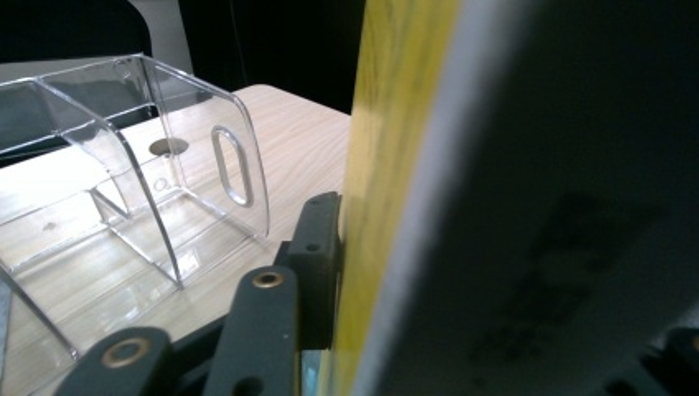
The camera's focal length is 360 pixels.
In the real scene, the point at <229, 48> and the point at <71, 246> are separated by 137 cm, point to point.
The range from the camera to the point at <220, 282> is 31 cm.
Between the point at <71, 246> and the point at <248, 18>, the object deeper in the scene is the point at <248, 18>.
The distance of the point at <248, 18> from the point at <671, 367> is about 165 cm.
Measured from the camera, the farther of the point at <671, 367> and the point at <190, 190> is the point at <190, 190>.
